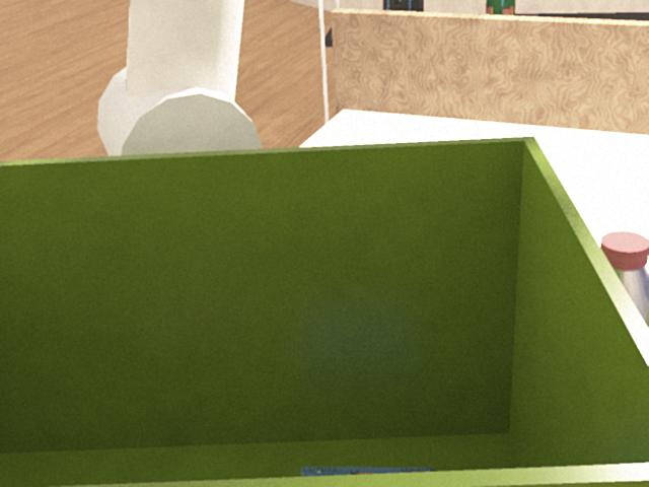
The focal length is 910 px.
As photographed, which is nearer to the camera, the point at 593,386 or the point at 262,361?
the point at 593,386

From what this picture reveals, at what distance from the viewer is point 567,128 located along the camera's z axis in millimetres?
1176

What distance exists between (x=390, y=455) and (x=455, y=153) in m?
0.216

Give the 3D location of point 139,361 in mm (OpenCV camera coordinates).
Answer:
(-124, 79, 610)

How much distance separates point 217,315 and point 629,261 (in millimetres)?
264

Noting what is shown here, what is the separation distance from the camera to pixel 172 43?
61.3 centimetres

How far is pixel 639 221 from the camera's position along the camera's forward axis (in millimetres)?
927

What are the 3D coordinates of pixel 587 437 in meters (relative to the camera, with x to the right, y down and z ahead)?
(0.122, 0.090, 0.423)

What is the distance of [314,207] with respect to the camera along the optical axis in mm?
559

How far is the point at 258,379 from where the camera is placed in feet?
2.023

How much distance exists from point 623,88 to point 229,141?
0.668 m

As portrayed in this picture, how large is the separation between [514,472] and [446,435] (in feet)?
1.181

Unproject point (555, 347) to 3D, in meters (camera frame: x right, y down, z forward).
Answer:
(0.122, 0.055, 0.482)

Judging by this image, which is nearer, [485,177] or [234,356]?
[485,177]

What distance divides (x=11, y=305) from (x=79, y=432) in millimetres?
108

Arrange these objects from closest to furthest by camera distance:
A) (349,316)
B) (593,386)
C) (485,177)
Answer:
(593,386) → (485,177) → (349,316)

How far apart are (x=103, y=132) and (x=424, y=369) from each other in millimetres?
294

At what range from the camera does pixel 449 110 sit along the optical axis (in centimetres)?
122.9

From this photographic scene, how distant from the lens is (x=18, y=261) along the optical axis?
57.6 cm

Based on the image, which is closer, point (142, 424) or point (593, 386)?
point (593, 386)

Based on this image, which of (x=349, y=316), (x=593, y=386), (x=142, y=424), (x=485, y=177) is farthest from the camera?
(x=142, y=424)

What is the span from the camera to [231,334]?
600 mm

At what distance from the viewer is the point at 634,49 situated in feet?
3.614
